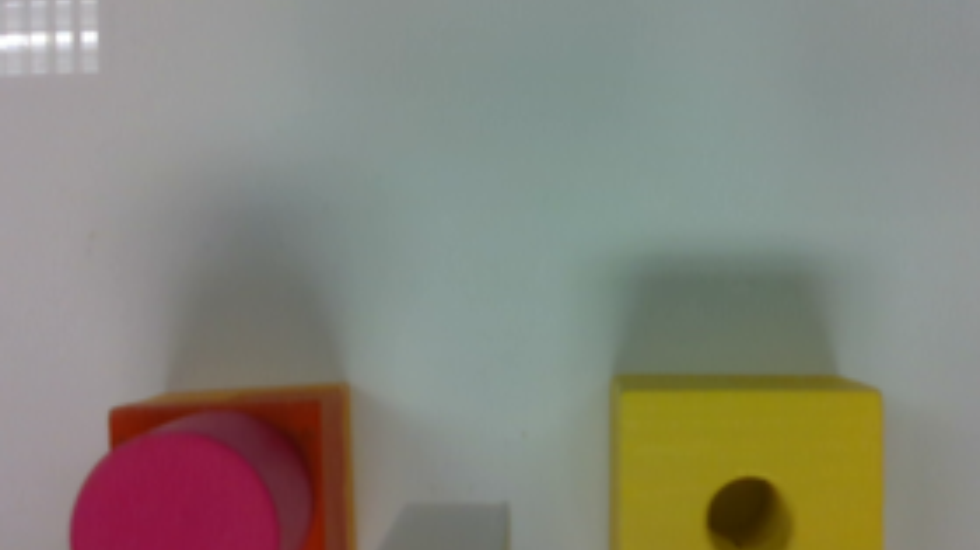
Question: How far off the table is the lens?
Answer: 234 millimetres

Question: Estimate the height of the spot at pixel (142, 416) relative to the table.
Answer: 28 millimetres

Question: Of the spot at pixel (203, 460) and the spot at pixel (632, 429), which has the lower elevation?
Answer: the spot at pixel (632, 429)

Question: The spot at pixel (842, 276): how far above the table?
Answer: 0 millimetres

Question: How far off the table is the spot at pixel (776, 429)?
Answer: 29 millimetres

